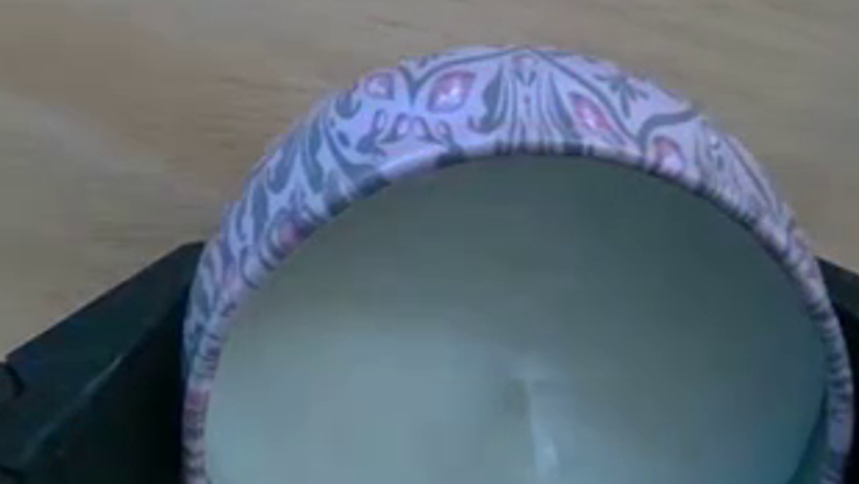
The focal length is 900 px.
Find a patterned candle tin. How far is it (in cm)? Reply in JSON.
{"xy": [515, 349], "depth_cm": 8.0}
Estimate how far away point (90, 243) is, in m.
0.267
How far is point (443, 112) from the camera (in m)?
0.070
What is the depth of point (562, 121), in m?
0.068
